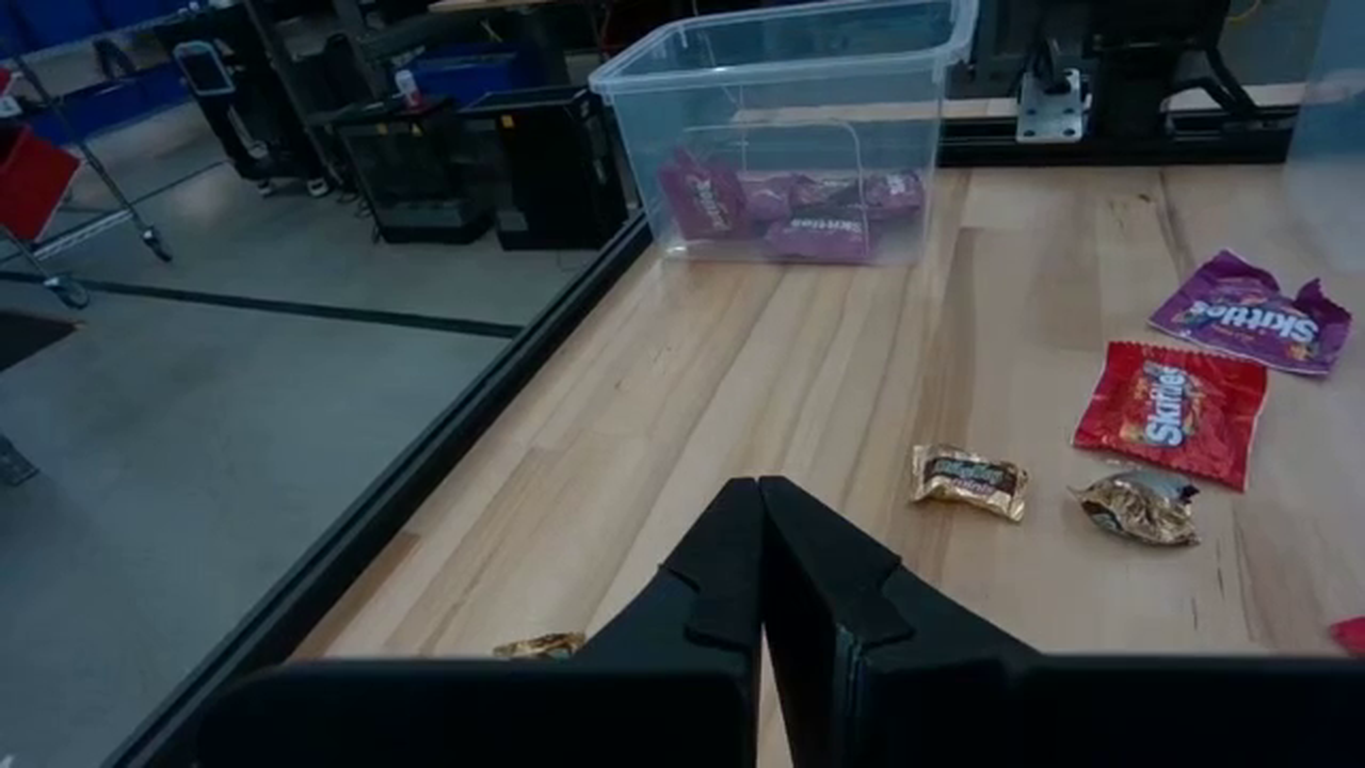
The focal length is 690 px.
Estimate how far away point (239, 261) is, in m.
3.170
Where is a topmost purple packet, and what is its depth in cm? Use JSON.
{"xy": [1229, 312], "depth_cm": 38.8}
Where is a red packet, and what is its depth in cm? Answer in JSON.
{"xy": [1178, 397], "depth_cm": 33.5}
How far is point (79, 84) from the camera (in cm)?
366.4
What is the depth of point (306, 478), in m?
1.811
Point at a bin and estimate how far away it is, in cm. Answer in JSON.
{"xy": [775, 99], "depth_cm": 45.0}
